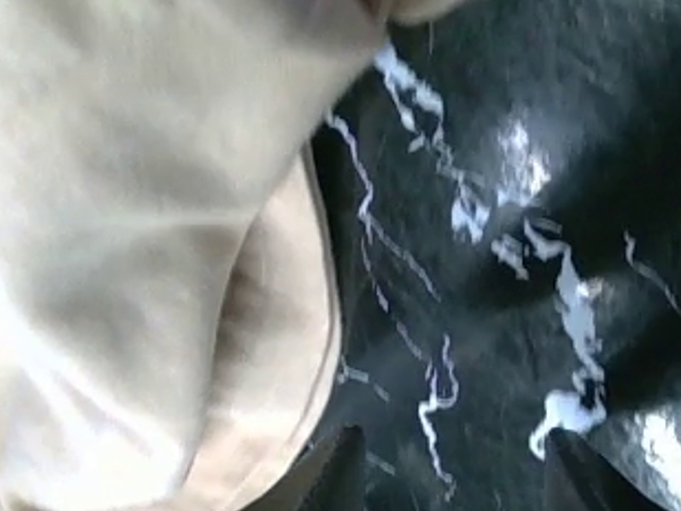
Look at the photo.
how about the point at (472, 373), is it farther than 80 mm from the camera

Yep.

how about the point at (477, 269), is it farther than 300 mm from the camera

Nope.

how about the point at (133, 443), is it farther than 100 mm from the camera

Yep.

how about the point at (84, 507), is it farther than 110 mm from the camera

Yep.

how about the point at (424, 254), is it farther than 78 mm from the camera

Yep.

